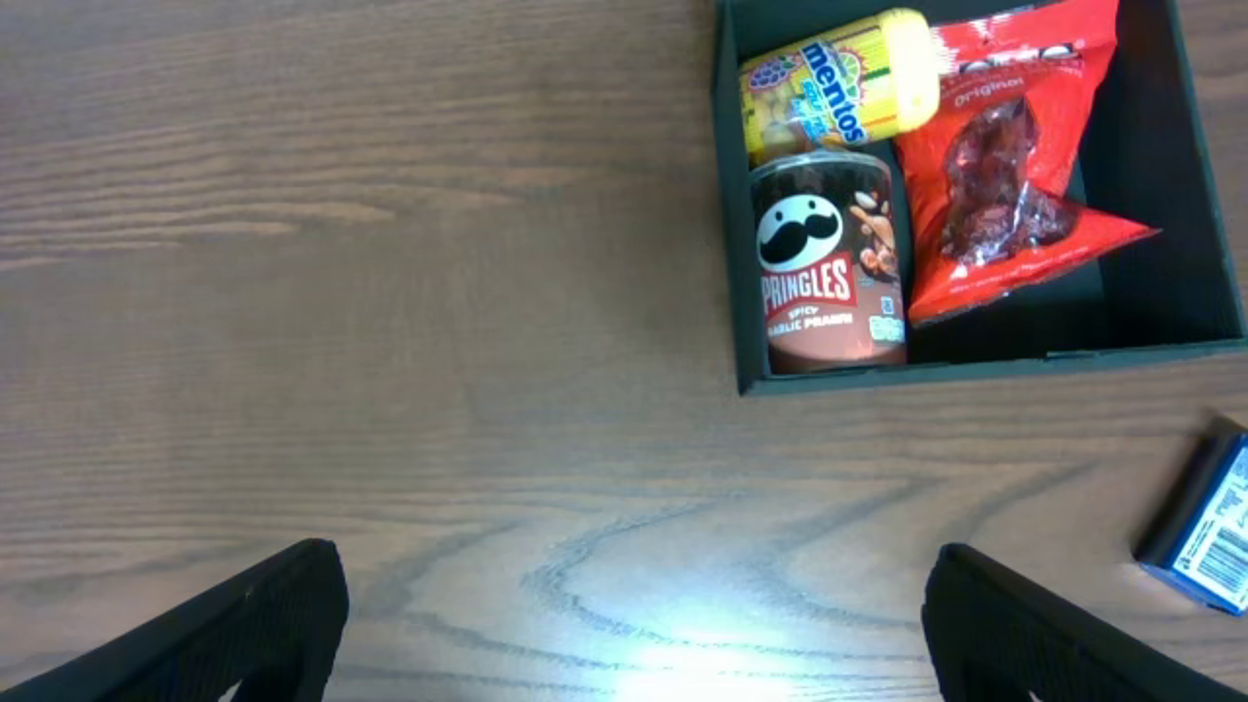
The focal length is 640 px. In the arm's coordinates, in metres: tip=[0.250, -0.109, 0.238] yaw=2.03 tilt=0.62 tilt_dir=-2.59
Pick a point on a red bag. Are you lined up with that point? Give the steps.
Red bag: at (1003, 234)
Where the gripper would land if lowered straight down: (654, 487)
Error right in the picture ≈ 0.165 m
Error up in the picture ≈ 0.121 m
Picture right, in the arm's axes = (cos(yaw), sin(yaw)) = (cos(2.03), sin(2.03)) = (-0.443, 0.896)
Picture up, in the arm's axes = (-sin(yaw), cos(yaw)) = (-0.896, -0.443)
Move = error right × picture right + error up × picture up = 0.165 × (-0.443, 0.896) + 0.121 × (-0.896, -0.443) = (-0.182, 0.094) m
Target = tip + move = (0.250, -0.109) + (-0.182, 0.094) = (0.068, -0.015) m
Distance to move = √((-0.182)² + 0.094²) = 0.205 m
Lined up (within 0.02 m)? 0.205 ≥ 0.02, so no
